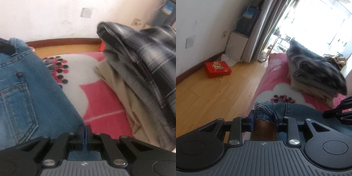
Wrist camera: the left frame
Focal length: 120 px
How far away from the viewer does the surface at 120,35 sit?
(A) 15.5cm
(B) 32.4cm
(C) 3.5cm
(D) 7.4cm
Answer: A
depth of the pink flowered blanket at pixel 101,101
(A) 12.2cm
(B) 4.4cm
(C) 7.3cm
(D) 20.2cm
Answer: D
Tell me if the black-and-grey plaid garment at pixel 174,79 is farther away than the surface at 86,43.
(A) Yes
(B) No
Answer: B
How far away does the surface at 117,49 sit from the point where this was shot?
(A) 7.7cm
(B) 16.2cm
Answer: B
Find the real distance, not the image one, between the black-and-grey plaid garment at pixel 174,79 and the pink flowered blanket at pixel 101,101.
(A) 12.3cm
(B) 20.4cm
(C) 7.4cm
Answer: A
Is the surface at 8,72 out past 30cm from the camera?
(A) No
(B) Yes
Answer: A
For my depth test, please say which of the surface at 110,67 and the surface at 5,14 is the farther object.
(A) the surface at 110,67
(B) the surface at 5,14
Answer: B
